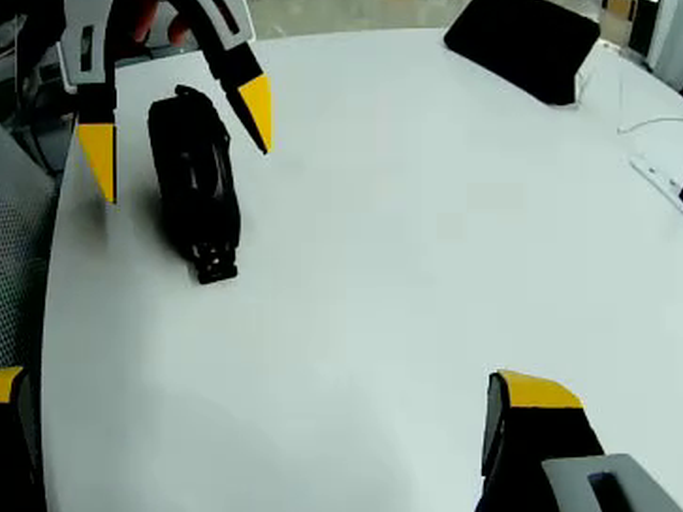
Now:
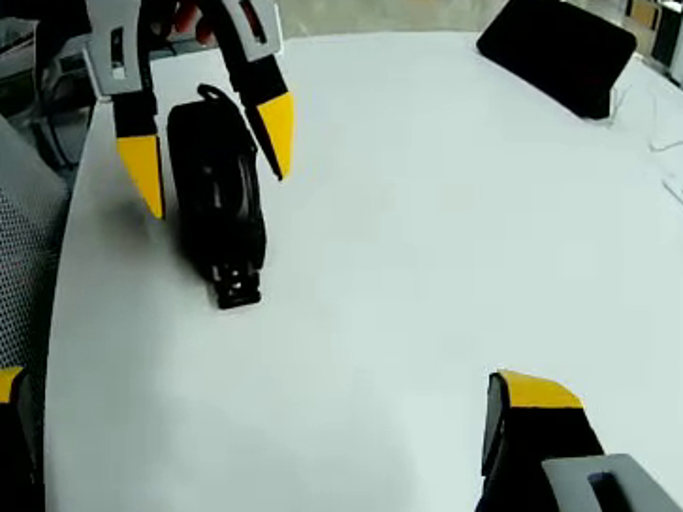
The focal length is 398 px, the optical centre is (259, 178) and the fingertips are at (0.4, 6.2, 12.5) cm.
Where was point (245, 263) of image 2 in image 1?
[223, 242]
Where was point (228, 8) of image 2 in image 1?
[202, 4]
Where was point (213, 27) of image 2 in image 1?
[189, 23]
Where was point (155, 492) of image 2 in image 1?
[147, 483]
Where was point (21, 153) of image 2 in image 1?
[12, 152]
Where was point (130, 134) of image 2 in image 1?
[95, 122]
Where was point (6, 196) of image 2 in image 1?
out of view
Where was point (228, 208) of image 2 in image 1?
[204, 189]
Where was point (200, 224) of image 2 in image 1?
[179, 206]
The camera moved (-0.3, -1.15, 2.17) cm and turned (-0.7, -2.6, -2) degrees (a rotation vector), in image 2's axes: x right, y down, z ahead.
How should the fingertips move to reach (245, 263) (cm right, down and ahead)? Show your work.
Same point in image 1: (223, 242)
Lens distortion: small
With the camera's turn undone = (223, 242) rotated by (0.7, 2.6, 2) degrees = (239, 236)
Shift in y = 236 - 263 = -27 px
Pixels from centre = 236 - 178 = 58 px
Depth = (focal length * move down - pixels from centre * move ahead) / shift = (398 * (-1.15) - 58 * 2.17) / (-27) = (-457.7 - 125.86) / (-27) = -583.56 / (-27) = 21.6 cm
Right of the camera = (x - centre x) * depth / focal length = (245 - 259) * 21.6 / 398 = -0.8 cm
Down from the camera = (y - centre y) * depth / focal length = (263 - 178) * 21.6 / 398 = 4.6 cm
Offset = (right, down, depth) - fingertips = (-0.8, 4.6, 21.6) - (0.4, 6.2, 12.5) = (-1.2, -1.6, 9.1) cm
Is that point where the fingertips would close? no
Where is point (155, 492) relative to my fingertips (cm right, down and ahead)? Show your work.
Same point in image 1: (147, 483)
Lens distortion: too large to triangulate
Depth ~ 13.1 cm
Right of the camera ~ -4.6 cm
Down from the camera ~ 13.8 cm
Offset = (right, down, depth) - fingertips = (-4.6, 13.8, 13.1) - (0.4, 6.2, 12.5) = (-5.0, 7.6, 0.6) cm
Is that point where the fingertips would close? no
